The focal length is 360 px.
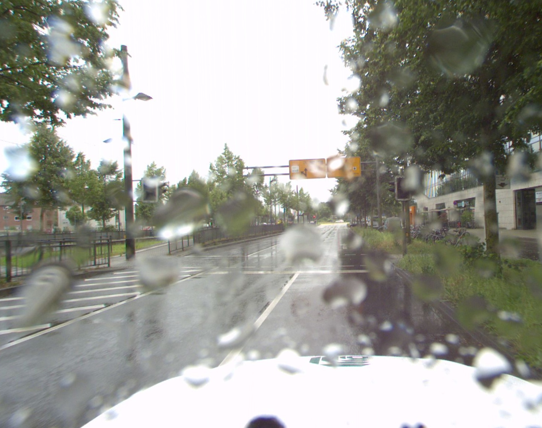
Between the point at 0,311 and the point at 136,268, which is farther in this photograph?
the point at 136,268

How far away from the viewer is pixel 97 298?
8175 mm

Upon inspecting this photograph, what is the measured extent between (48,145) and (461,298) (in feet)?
152

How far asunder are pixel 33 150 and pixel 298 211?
42.9 m

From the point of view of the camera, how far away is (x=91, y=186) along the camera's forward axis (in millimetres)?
31616

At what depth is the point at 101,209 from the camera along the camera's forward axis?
5193 cm

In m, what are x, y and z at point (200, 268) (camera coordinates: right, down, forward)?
(-2.17, 1.77, 12.30)

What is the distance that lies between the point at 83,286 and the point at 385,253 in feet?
35.2

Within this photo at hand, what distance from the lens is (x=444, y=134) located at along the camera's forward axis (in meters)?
8.33

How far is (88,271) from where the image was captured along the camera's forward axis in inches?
453

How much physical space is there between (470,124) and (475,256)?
2796mm

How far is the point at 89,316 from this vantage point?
6557 mm

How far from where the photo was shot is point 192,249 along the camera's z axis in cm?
1959

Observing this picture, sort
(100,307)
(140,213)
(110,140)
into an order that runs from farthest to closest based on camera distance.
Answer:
1. (140,213)
2. (110,140)
3. (100,307)

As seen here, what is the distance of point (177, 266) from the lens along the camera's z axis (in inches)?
510

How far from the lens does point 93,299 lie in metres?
8.11

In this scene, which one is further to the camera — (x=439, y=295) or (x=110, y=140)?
(x=110, y=140)

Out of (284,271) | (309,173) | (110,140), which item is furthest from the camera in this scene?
(309,173)

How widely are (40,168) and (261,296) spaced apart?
4108 centimetres

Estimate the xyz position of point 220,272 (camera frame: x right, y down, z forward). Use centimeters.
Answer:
(-142, 177, 1143)

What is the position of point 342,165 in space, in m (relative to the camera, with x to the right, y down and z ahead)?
(6.59, -4.25, 31.44)

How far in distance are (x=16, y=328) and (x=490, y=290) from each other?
722cm

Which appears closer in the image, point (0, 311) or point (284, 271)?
point (0, 311)
